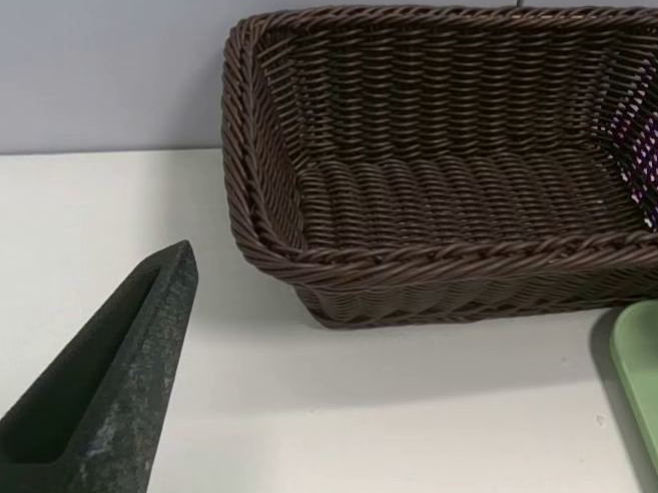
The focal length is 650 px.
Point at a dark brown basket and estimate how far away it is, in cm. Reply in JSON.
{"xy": [489, 155], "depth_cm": 45.9}
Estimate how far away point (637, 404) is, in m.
0.341
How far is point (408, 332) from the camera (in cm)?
37.4
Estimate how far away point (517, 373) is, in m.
0.363
